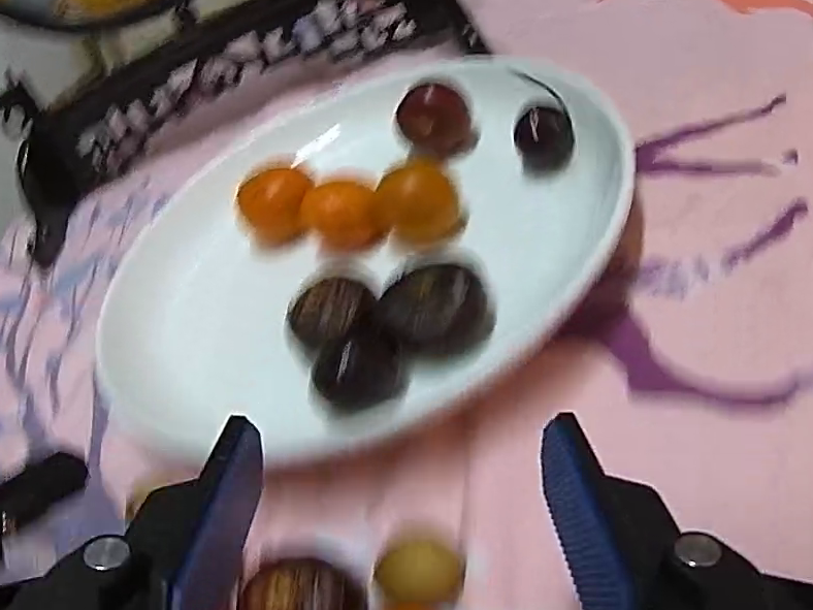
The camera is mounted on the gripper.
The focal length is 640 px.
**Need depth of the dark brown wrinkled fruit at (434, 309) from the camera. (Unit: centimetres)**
21.5 cm.

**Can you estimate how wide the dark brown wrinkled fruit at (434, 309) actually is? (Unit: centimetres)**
3.5 cm.

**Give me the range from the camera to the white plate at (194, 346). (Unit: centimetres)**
29.0 cm.

